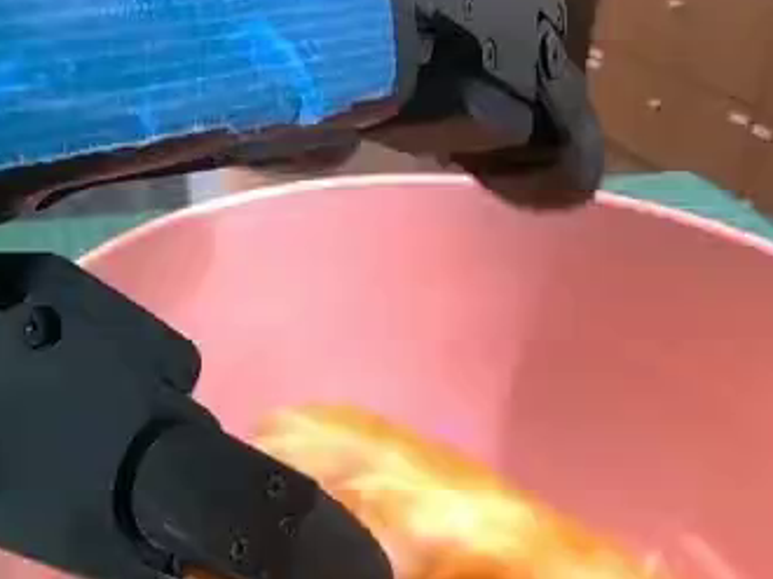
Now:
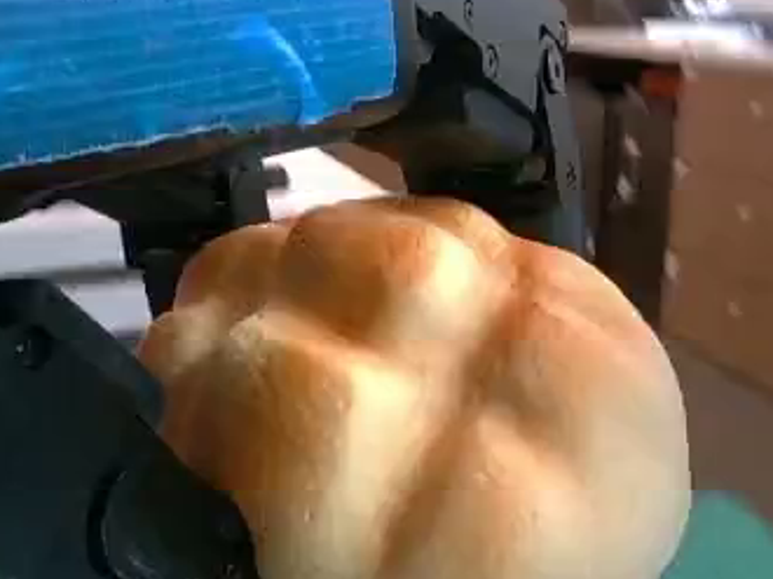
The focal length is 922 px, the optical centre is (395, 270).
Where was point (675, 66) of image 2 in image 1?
out of view
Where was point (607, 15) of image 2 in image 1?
out of view
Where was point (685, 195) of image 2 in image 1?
out of view
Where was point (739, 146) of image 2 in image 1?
out of view
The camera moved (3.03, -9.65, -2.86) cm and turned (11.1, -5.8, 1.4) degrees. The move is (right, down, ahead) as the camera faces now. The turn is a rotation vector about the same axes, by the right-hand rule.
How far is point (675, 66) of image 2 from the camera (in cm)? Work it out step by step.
Same point in image 1: out of view, so can't triangulate
Depth ≈ 265.6 cm
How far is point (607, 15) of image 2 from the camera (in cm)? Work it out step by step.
Same point in image 1: out of view, so can't triangulate
Depth ≈ 301.3 cm
